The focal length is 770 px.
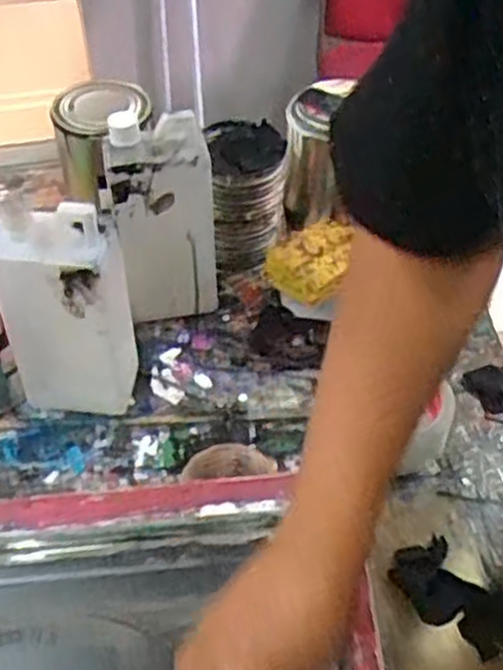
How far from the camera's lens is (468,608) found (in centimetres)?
59.9

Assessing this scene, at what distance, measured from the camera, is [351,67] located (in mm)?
2042

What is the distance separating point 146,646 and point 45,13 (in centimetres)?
232.4

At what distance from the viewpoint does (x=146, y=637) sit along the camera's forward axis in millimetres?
565

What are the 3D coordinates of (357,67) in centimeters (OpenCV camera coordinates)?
(29.1, -73.5, 205.1)

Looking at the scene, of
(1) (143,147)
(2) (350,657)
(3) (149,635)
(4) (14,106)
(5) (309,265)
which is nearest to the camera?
(2) (350,657)

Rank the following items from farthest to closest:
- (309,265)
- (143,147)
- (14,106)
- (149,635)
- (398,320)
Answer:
(14,106) > (309,265) > (143,147) > (149,635) > (398,320)

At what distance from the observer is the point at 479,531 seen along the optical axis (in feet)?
2.19

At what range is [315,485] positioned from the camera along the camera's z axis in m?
0.46

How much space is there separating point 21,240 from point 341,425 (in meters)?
0.30

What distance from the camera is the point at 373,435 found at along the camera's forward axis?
1.510 ft

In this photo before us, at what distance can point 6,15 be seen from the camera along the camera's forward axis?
7.234 feet

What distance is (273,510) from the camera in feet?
1.93

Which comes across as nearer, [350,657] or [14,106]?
[350,657]

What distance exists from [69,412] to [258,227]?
27.9cm

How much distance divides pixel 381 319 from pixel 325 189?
45.4 cm

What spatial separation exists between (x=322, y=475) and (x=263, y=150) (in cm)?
44.6

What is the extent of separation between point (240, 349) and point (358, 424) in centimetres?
32.7

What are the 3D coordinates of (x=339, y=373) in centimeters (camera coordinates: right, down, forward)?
(5.3, 2.2, 46.5)

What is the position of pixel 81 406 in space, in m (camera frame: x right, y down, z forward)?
(-0.161, 0.067, 0.735)

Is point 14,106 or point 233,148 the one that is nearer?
point 233,148

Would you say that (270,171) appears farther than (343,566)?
Yes

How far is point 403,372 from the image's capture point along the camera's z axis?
0.46 m
